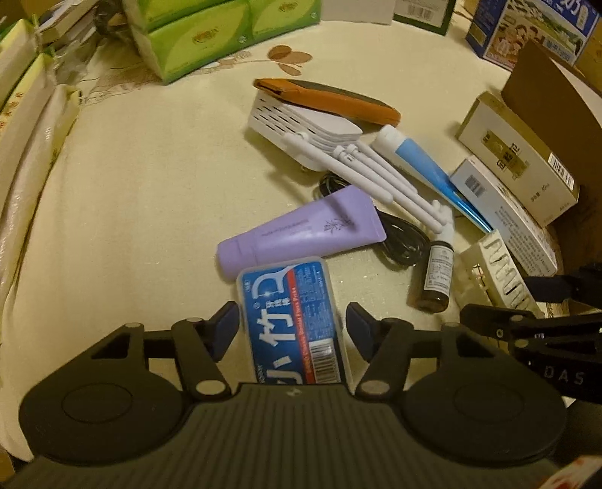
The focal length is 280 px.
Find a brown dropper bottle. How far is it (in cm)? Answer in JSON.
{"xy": [436, 278], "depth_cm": 16.9}
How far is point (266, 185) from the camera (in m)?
0.224
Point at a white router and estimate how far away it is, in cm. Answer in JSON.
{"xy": [301, 120], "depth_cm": 18.9}
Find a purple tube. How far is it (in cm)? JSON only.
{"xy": [301, 229], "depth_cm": 18.0}
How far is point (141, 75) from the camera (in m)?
0.307
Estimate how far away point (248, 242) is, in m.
0.178
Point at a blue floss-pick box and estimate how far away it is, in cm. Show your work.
Pixel: (290, 309)
Endpoints: (247, 334), (337, 318)
Size in the image = √((337 - 247)² + (334 - 318)²) = 91 px
Real size ≈ 4.9 cm
Distance from the camera = focal length · real size / size in the image = 280 · 4.9 / 91 = 15.1 cm
